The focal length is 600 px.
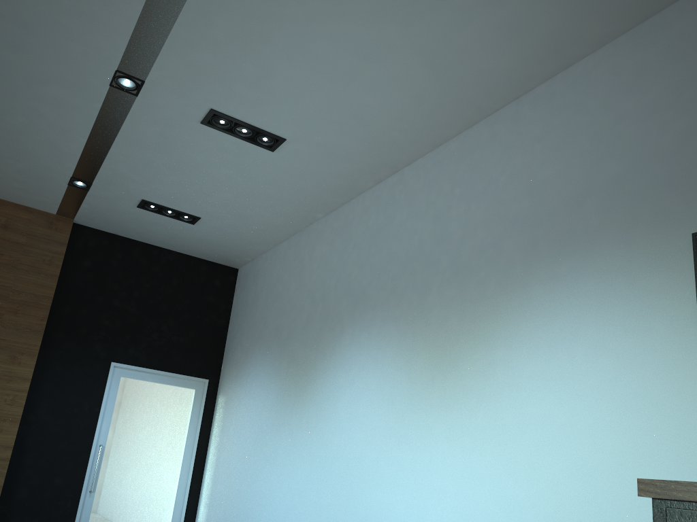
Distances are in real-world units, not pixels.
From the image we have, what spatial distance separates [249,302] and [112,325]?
1.64 m

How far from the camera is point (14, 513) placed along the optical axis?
6296 mm

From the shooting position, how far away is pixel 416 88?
4109 millimetres

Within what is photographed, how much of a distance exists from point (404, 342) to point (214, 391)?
3.94 meters

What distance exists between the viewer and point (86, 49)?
13.4 feet

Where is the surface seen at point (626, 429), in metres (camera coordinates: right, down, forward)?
(1.30, 0.66, 2.83)

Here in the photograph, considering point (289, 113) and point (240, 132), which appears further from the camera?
point (240, 132)

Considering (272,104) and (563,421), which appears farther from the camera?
(272,104)

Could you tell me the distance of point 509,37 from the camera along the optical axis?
11.7 ft

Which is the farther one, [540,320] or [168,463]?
[168,463]

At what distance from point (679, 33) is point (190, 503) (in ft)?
22.1

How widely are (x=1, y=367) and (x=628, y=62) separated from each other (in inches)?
253

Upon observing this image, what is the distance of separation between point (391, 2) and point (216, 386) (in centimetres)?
553

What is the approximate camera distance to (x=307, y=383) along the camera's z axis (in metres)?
5.68

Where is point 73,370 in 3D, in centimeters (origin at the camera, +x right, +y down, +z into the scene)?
(-314, 93, 687)

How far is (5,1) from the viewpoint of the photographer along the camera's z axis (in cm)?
372

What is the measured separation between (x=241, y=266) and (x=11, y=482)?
3615 mm

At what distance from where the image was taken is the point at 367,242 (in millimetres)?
5364

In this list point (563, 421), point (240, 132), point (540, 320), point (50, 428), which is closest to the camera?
point (563, 421)

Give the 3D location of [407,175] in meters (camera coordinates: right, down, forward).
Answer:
(0.50, -0.95, 5.08)

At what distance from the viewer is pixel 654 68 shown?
3202mm

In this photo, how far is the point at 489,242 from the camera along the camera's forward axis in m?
3.97

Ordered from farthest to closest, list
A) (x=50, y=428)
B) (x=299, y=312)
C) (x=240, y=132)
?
(x=50, y=428)
(x=299, y=312)
(x=240, y=132)
